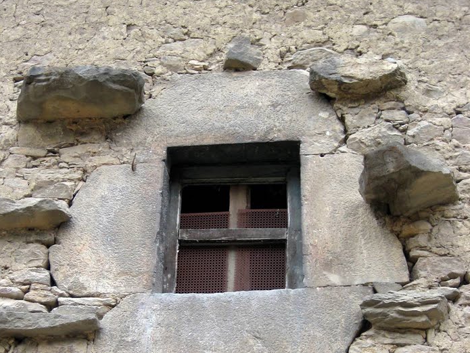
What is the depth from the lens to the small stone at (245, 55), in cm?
462.1
